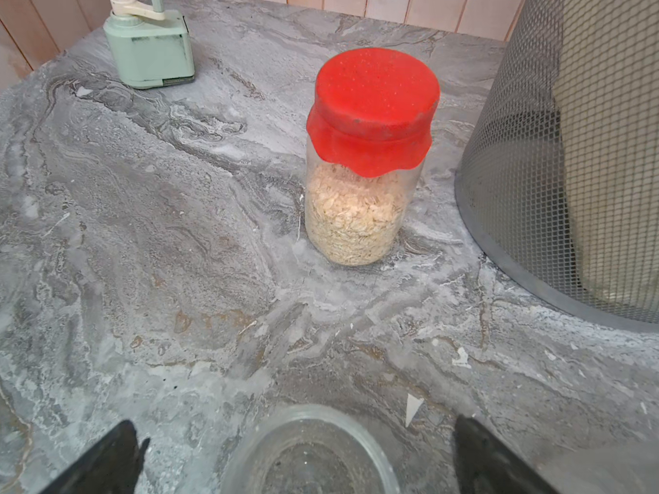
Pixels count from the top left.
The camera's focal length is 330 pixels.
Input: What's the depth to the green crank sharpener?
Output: 35.5 centimeters
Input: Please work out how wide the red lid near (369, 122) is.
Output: 6.0 centimeters
